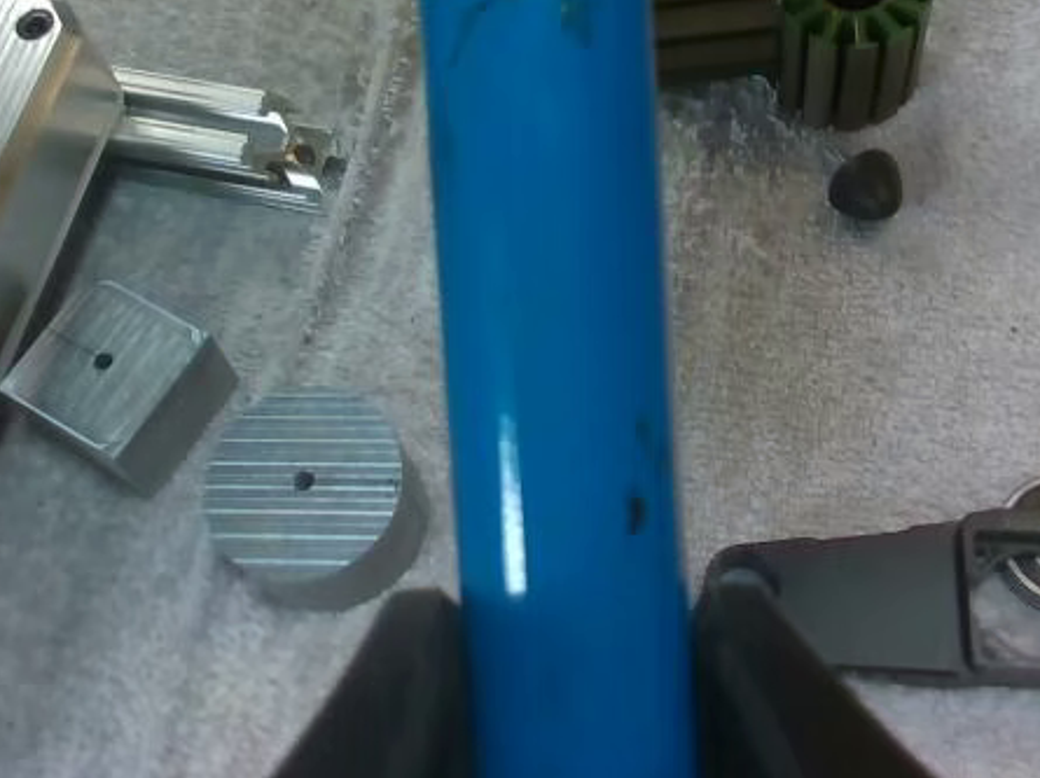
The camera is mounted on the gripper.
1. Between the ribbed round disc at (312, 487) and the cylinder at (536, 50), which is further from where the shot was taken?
The ribbed round disc.
